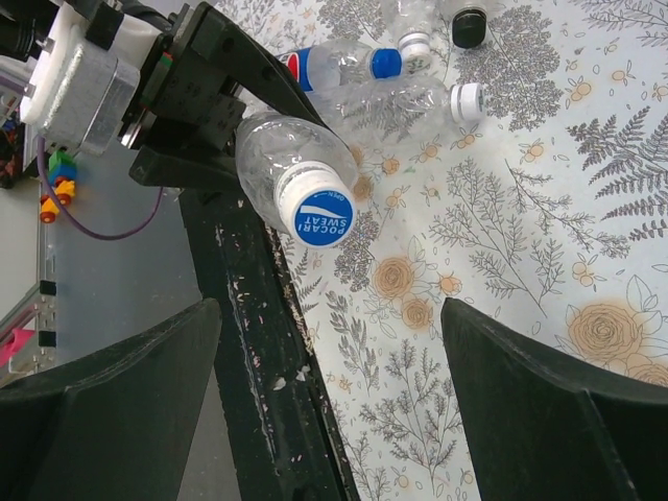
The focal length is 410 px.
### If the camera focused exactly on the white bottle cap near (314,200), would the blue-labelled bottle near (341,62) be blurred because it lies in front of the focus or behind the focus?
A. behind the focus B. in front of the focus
A

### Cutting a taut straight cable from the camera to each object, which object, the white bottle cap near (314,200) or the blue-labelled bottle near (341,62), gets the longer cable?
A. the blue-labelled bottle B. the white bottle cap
A

